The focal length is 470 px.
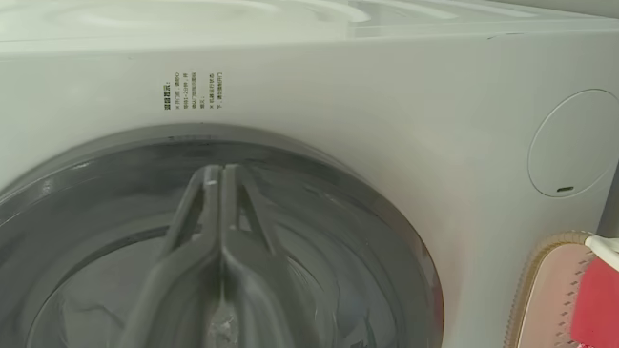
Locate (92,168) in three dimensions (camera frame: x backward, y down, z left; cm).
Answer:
(-33.8, -0.5, 16.4)

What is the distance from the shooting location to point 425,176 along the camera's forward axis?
458mm

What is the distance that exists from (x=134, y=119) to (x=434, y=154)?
0.882ft

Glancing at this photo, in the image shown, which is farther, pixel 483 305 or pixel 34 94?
pixel 483 305

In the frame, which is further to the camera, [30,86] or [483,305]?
[483,305]

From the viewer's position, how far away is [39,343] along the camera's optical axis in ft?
1.361

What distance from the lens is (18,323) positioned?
15.26 inches

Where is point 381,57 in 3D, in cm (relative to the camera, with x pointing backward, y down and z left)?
(-40.3, -9.7, -5.8)

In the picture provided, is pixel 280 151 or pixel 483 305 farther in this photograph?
pixel 483 305

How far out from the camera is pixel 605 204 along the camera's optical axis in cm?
56.4

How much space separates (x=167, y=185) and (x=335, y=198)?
0.463 ft

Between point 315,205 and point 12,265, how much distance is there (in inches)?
10.10

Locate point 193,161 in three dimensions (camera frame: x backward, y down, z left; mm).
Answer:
(-356, -10, 90)

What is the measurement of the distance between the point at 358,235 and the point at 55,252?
0.855 ft

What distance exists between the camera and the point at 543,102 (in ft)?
1.529

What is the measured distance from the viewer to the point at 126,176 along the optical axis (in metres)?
0.350

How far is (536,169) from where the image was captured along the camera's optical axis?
0.493m

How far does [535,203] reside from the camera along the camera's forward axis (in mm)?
509

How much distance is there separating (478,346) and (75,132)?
0.489 m

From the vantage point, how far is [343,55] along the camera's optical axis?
1.288ft

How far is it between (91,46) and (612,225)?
0.562 m
